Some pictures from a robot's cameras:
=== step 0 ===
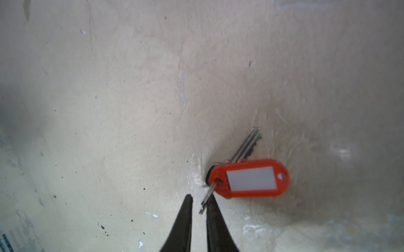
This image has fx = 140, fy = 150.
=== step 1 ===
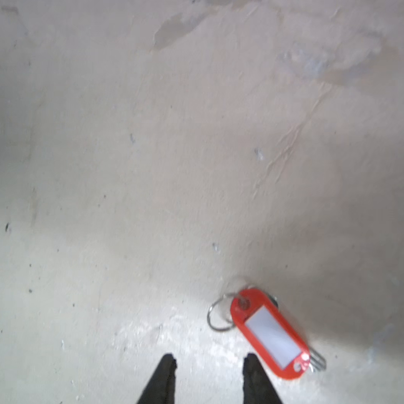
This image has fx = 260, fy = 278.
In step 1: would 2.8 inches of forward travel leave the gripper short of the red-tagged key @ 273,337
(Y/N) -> N
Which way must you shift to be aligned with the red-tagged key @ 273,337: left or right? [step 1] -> Right
